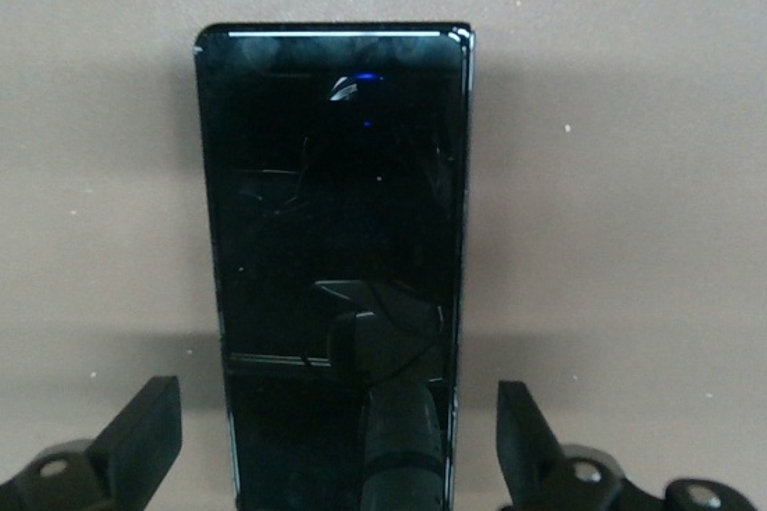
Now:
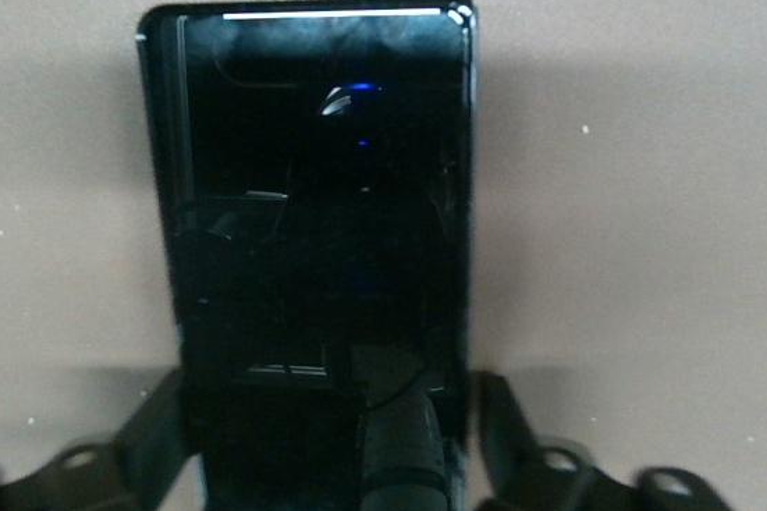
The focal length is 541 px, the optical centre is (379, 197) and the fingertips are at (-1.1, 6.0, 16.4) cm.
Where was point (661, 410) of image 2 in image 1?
[636, 369]
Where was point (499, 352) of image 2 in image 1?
[489, 320]
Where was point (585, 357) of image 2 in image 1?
[569, 325]
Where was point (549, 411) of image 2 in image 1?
[534, 370]
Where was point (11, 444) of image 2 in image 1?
[72, 396]
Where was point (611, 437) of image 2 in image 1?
[591, 393]
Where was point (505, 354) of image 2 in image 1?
[495, 321]
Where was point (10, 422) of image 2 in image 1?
[72, 377]
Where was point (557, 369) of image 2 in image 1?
[542, 335]
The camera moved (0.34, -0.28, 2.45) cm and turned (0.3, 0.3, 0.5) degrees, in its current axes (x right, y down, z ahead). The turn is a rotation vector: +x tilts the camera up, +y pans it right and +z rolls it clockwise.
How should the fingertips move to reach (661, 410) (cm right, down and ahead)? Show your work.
Match in image 1: (636, 369)
Lens distortion: small
Without the rotation = (636, 369) rotated by (-0.3, -0.3, -0.5) degrees = (634, 369)
Parallax in y = 369 - 410 = -41 px
Pixels from centre = 369 - 197 = 172 px
Depth = (focal length · move down - pixels from centre · move ahead) / parallax = (541 · (-0.28) - 172 · 2.45) / (-41) = (-151.48 - 421.4) / (-41) = -572.88 / (-41) = 14.0 cm
Right of the camera = (x - centre x) · depth / focal length = (661 - 379) · 14.0 / 541 = 7.3 cm
Down from the camera = (y - centre y) · depth / focal length = (410 - 197) · 14.0 / 541 = 5.5 cm
From the fingertips = (right, down, depth) - fingertips = (7.3, 5.5, 14.0) - (-1.1, 6.0, 16.4) = (8.4, -0.5, -2.4) cm
Between the fingers? no
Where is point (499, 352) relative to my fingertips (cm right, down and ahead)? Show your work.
Match in image 1: (489, 320)
Lens distortion: small
Without the rotation = (489, 320) rotated by (-0.3, -0.3, -0.5) degrees = (487, 322)
Parallax in y = 322 - 352 = -30 px
Pixels from centre = 322 - 197 = 125 px
Depth = (focal length · move down - pixels from centre · move ahead) / parallax = (541 · (-0.28) - 125 · 2.45) / (-30) = (-151.48 - 306.25) / (-30) = -457.73 / (-30) = 15.3 cm
Right of the camera = (x - centre x) · depth / focal length = (499 - 379) · 15.3 / 541 = 3.4 cm
Down from the camera = (y - centre y) · depth / focal length = (352 - 197) · 15.3 / 541 = 4.4 cm
From the fingertips = (right, down, depth) - fingertips = (3.4, 4.4, 15.3) - (-1.1, 6.0, 16.4) = (4.5, -1.6, -1.1) cm
Between the fingers? maybe
